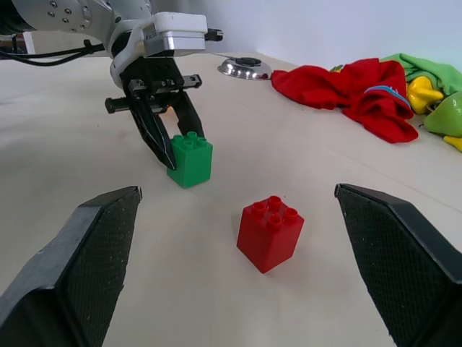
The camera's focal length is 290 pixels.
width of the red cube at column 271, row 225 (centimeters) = 4.8
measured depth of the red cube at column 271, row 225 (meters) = 0.182
